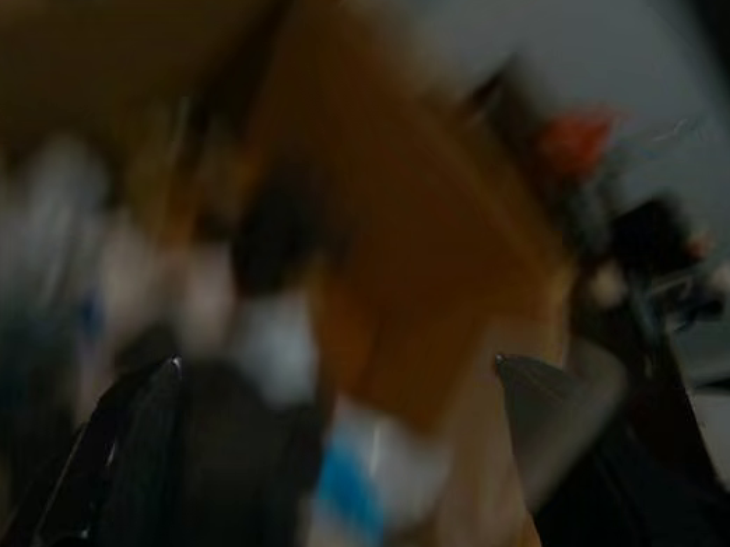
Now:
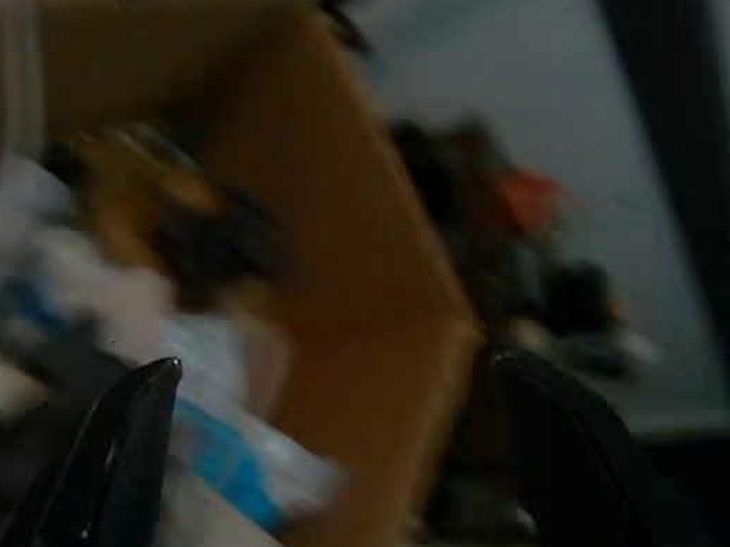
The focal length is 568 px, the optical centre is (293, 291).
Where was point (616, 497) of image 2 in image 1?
on the gripper
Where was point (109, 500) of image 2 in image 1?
on the gripper
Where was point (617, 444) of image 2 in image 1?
on the gripper
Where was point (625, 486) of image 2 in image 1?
on the gripper
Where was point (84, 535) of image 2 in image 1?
on the gripper
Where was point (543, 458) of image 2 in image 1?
on the gripper
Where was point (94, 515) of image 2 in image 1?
on the gripper
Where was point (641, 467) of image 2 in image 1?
on the gripper
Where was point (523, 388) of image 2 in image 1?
on the gripper
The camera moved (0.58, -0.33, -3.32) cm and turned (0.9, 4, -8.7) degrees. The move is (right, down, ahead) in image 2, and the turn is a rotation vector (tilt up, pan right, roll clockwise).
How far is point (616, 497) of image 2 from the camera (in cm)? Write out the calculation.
Same point in image 1: it moves with the camera, so can't triangulate
Depth by eye ≈ 7.0 cm
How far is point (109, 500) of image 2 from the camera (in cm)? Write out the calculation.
Same point in image 1: it moves with the camera, so can't triangulate
Depth by eye ≈ 7.4 cm
